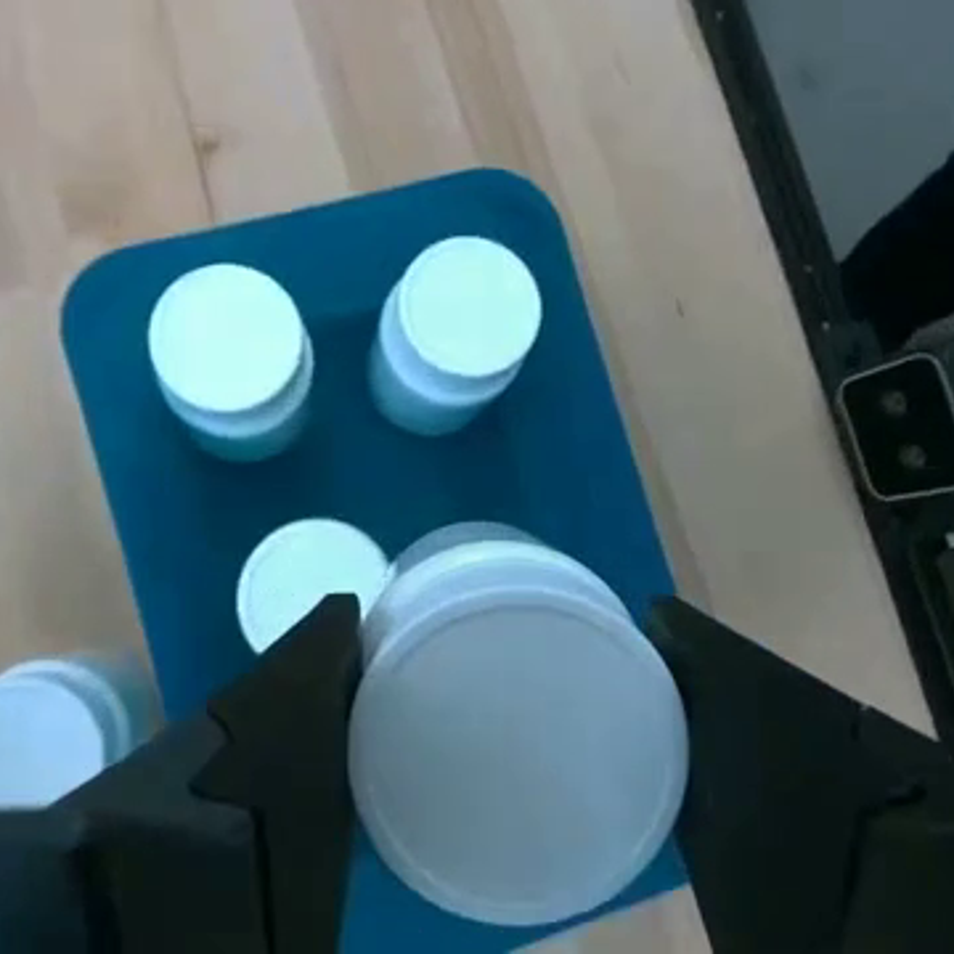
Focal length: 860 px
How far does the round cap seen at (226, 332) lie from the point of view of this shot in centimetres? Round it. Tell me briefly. Its depth is about 20cm.
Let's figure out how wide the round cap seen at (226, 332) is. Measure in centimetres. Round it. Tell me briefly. Roughly 3cm.
